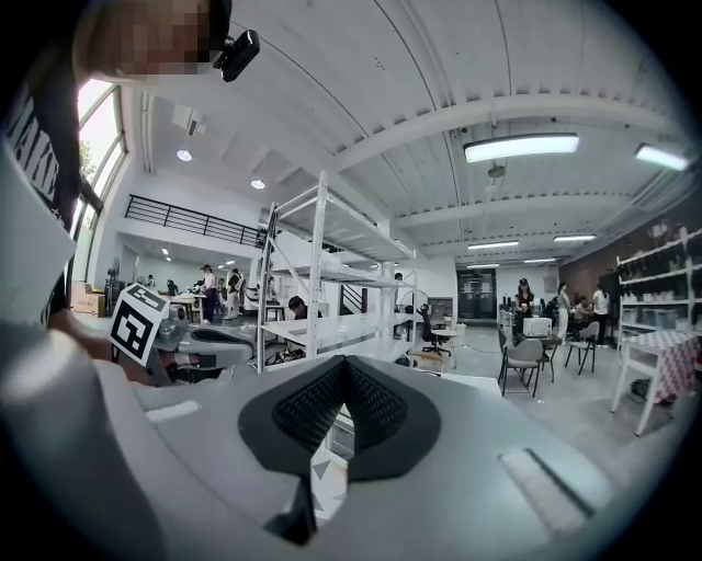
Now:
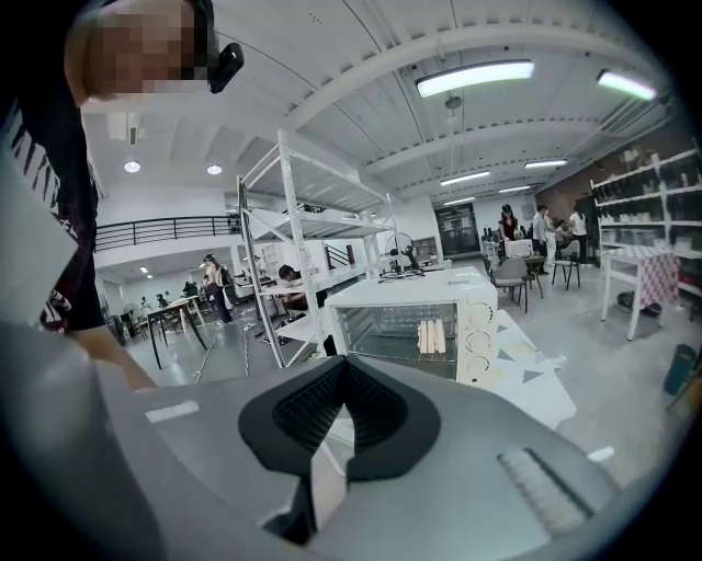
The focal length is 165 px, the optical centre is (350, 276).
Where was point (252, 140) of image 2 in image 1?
[297, 169]
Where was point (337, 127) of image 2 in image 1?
[379, 176]
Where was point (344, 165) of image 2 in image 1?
[378, 214]
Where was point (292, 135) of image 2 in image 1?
[334, 176]
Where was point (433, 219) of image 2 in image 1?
[454, 280]
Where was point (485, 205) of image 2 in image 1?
[508, 273]
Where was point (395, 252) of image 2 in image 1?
[410, 310]
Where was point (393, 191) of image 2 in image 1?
[419, 246]
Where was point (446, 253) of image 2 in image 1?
[461, 316]
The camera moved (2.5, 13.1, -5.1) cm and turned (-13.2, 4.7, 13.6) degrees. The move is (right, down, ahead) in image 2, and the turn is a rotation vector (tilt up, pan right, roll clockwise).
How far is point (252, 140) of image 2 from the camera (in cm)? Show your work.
Match in image 1: (297, 169)
Lens distortion: too large to triangulate
Depth ≈ 311.1 cm
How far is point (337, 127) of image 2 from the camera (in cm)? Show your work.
Match in image 1: (379, 176)
Lens distortion: too large to triangulate
Depth ≈ 176.3 cm
